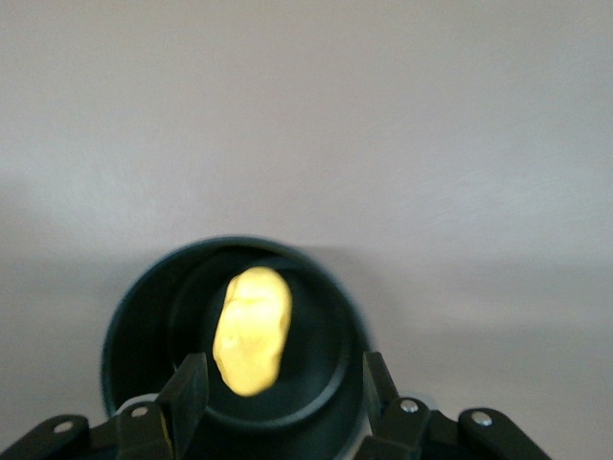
in-plane offset from the tool axis to the pot at [321, 389] (cm; positive means right and down)	[2.2, 8.5]
